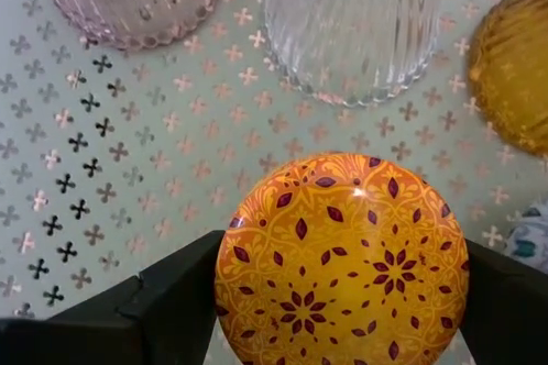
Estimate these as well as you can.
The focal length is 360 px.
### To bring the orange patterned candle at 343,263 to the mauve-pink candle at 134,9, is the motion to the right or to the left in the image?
left

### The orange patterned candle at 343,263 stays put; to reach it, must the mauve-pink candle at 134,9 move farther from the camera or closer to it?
closer

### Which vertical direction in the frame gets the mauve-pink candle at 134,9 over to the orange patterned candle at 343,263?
down

